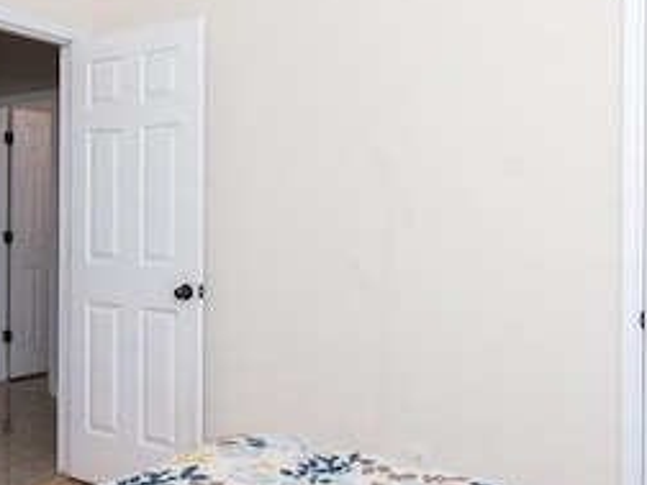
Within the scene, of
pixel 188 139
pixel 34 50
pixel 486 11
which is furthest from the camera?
pixel 34 50

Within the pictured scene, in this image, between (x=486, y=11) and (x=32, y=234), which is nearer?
(x=486, y=11)

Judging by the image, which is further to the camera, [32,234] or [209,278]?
[32,234]

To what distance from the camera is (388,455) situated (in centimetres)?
283

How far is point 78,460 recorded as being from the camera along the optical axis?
3.44 metres

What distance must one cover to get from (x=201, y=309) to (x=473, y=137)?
1306 millimetres

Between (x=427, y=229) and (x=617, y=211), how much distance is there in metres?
0.62

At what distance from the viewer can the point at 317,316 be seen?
2972 mm

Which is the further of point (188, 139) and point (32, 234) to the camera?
point (32, 234)

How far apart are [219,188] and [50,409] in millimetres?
2355

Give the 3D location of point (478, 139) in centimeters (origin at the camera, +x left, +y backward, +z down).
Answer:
(-52, -263, -35)

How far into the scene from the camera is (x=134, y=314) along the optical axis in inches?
129

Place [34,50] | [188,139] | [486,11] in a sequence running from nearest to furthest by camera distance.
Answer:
[486,11] < [188,139] < [34,50]

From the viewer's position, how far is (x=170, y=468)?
1776mm

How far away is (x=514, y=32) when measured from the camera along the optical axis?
257 cm

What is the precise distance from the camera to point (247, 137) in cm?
309

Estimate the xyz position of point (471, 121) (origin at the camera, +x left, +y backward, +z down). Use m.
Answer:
(-0.49, -2.64, -0.42)

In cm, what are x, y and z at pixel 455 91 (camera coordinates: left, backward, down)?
(-45, -266, -53)

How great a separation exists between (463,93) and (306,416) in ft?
4.50

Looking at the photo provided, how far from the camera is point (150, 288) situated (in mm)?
3237

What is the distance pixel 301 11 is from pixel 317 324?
1231 millimetres

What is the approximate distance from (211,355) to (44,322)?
2880 mm

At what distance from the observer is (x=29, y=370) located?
5.50m
